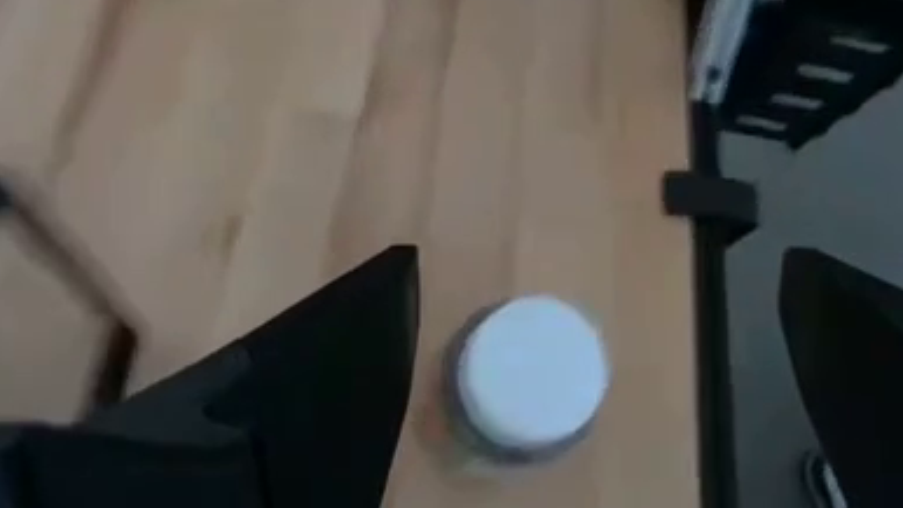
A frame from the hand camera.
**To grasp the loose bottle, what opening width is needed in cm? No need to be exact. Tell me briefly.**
Around 6cm across.

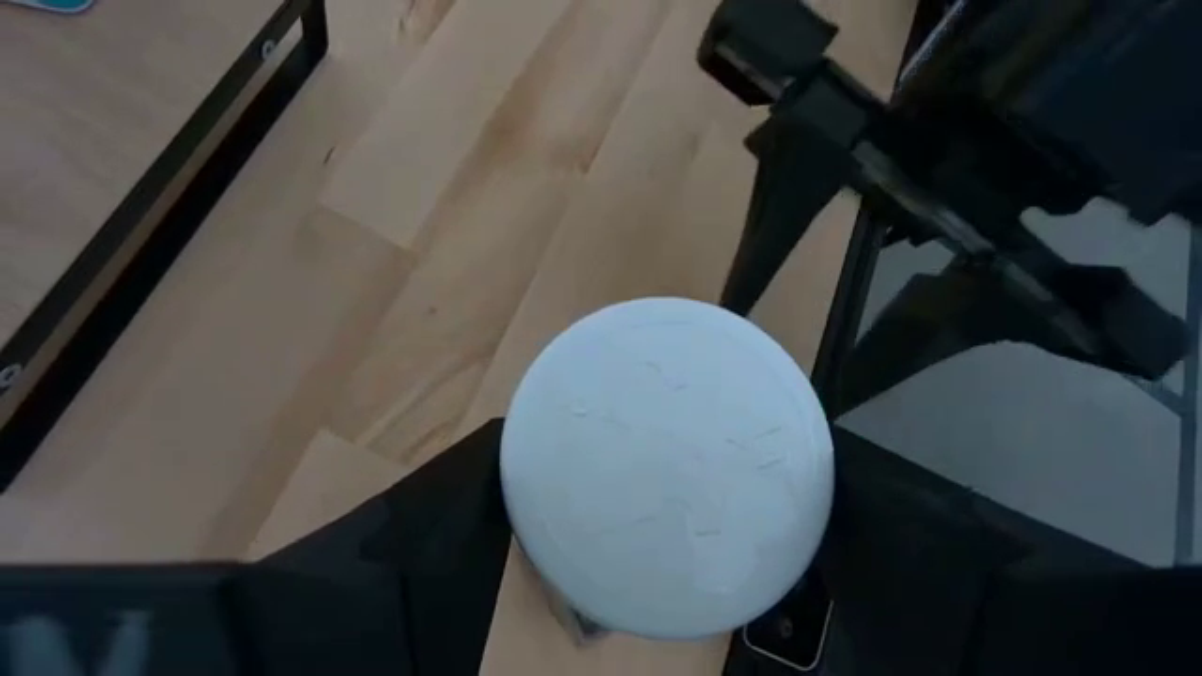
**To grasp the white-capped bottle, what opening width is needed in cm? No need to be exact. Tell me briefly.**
Around 5cm across.

